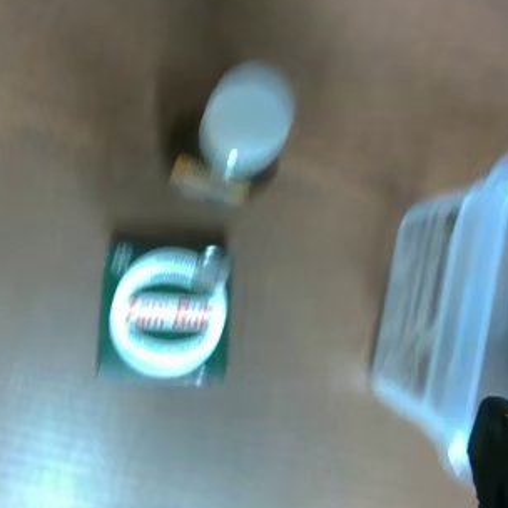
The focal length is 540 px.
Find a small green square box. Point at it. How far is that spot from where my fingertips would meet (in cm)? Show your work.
Where the fingertips would meet: pixel (195, 429), depth ≈ 9.5 cm
Small green square box: pixel (166, 301), depth ≈ 26.8 cm
Ahead = object depth - fingertip depth = 26.8 - 9.5 = 17.3 cm
Right of the fingertips ≈ -1.6 cm
Down from the fingertips ≈ -0.2 cm
Total distance = sqrt(ahead^2 + right^2 + down^2) = sqrt(17.3^2 + (-1.6)^2 + (-0.2)^2) = 17.4 cm
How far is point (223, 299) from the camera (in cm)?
27.2
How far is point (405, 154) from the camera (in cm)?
31.6
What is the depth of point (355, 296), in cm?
30.8
